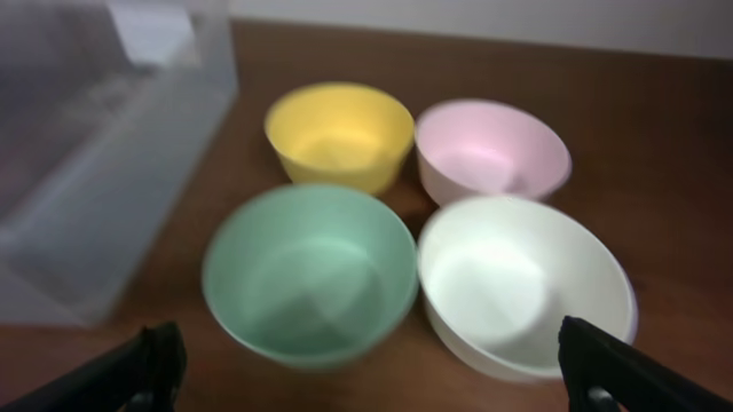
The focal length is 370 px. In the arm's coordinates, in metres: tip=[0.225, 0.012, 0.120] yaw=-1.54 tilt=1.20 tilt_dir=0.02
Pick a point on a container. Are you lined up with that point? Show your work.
Container: pixel (339, 126)
Spot straight below the gripper: below the image
Offset right in the image: about -0.022 m
Offset up in the image: about 0.267 m
Image right, in the arm's axes = (cos(yaw), sin(yaw)) = (cos(-1.54), sin(-1.54)) = (0.031, -1.000)
Image up, in the arm's axes = (-sin(yaw), cos(yaw)) = (1.000, 0.031)
Move = offset right * image right + offset up * image up = -0.022 * (0.031, -1.000) + 0.267 * (1.000, 0.031) = (0.266, 0.030) m
Target = tip + move = (0.225, 0.012) + (0.266, 0.030) = (0.491, 0.042) m
Length of the move = sqrt(0.266^2 + 0.030^2) = 0.268 m
Lined up (within 0.02 m)? 0.268 >= 0.02, so no
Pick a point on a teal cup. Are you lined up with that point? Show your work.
Teal cup: pixel (312, 267)
Spot straight below the gripper: below the image
Offset right in the image: about -0.033 m
Offset up in the image: about 0.110 m
Image right, in the arm's axes = (cos(yaw), sin(yaw)) = (cos(-1.54), sin(-1.54)) = (0.031, -1.000)
Image up, in the arm's axes = (-sin(yaw), cos(yaw)) = (1.000, 0.031)
Move = offset right * image right + offset up * image up = -0.033 * (0.031, -1.000) + 0.110 * (1.000, 0.031) = (0.109, 0.036) m
Target = tip + move = (0.225, 0.012) + (0.109, 0.036) = (0.334, 0.048) m
Length of the move = sqrt(0.109^2 + 0.036^2) = 0.115 m
Lined up (within 0.02 m)? 0.115 >= 0.02, so no
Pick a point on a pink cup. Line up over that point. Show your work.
Pink cup: pixel (493, 152)
Spot straight below the gripper: below the image
Offset right in the image: about 0.126 m
Offset up in the image: about 0.244 m
Image right, in the arm's axes = (cos(yaw), sin(yaw)) = (cos(-1.54), sin(-1.54)) = (0.031, -1.000)
Image up, in the arm's axes = (-sin(yaw), cos(yaw)) = (1.000, 0.031)
Move = offset right * image right + offset up * image up = 0.126 * (0.031, -1.000) + 0.244 * (1.000, 0.031) = (0.248, -0.118) m
Target = tip + move = (0.225, 0.012) + (0.248, -0.118) = (0.473, -0.106) m
Length of the move = sqrt(0.248^2 + (-0.118)^2) = 0.275 m
Lined up already (within 0.02 m)? 0.275 >= 0.02, so no
